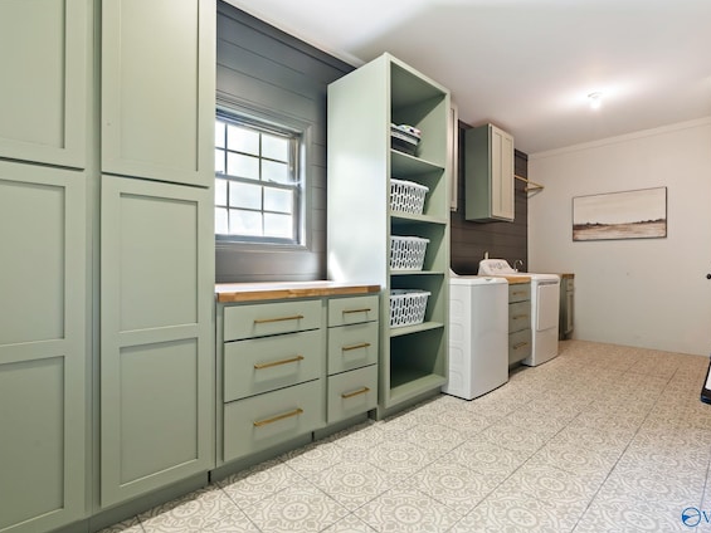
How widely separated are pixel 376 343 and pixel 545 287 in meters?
2.24

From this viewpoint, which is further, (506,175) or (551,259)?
(551,259)

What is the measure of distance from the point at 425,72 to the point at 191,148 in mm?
2219

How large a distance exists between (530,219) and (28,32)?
17.5 ft

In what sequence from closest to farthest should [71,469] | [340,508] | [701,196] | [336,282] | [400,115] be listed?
1. [71,469]
2. [340,508]
3. [336,282]
4. [400,115]
5. [701,196]

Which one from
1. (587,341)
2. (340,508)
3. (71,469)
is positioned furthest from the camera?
(587,341)

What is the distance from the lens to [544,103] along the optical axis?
11.7ft

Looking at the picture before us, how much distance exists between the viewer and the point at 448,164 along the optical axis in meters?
2.75

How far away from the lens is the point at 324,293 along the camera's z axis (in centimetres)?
194

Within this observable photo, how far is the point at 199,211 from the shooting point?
153 centimetres

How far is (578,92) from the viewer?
3.34m

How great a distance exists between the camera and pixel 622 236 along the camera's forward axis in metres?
4.44

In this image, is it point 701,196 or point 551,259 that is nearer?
point 701,196

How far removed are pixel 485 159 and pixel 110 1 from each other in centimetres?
347

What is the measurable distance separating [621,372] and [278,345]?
10.6ft

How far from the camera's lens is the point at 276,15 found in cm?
229

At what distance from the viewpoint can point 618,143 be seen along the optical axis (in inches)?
175

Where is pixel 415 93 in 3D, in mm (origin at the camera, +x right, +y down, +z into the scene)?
(440, -1262, 2708)

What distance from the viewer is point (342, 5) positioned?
220 cm

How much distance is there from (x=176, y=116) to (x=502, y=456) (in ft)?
7.13

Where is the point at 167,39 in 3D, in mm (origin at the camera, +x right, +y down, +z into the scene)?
(-740, -895, 1461)

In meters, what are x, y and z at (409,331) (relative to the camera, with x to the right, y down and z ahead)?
(0.36, 0.43, 2.46)

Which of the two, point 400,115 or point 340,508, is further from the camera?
point 400,115
